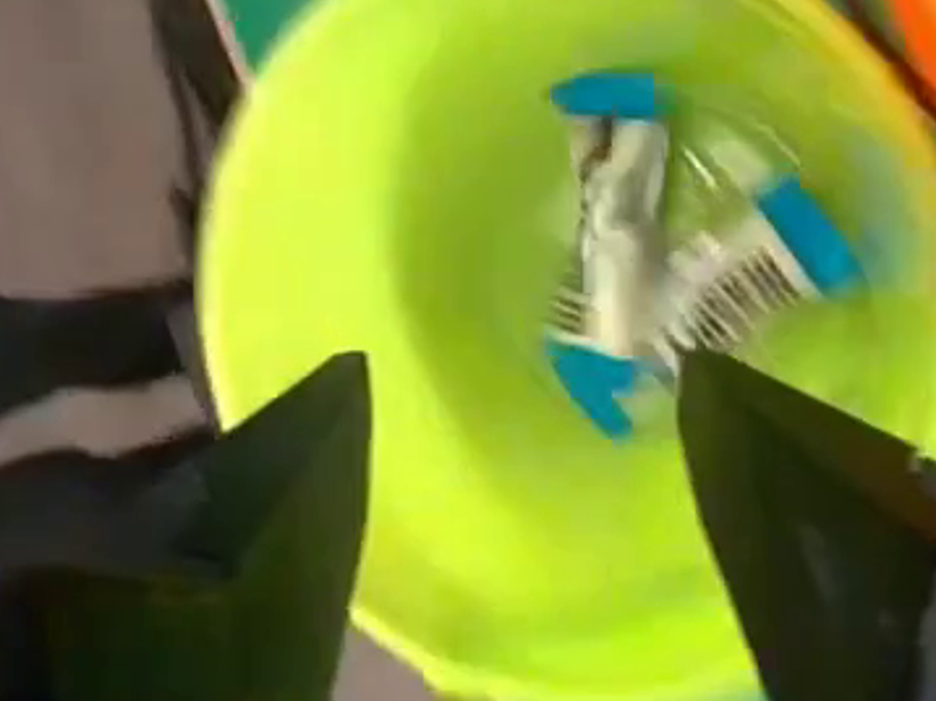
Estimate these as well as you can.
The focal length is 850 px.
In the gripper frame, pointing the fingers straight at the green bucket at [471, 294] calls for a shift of 0.8 cm left and 4.0 cm down.
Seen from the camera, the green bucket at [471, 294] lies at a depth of 23.4 cm.
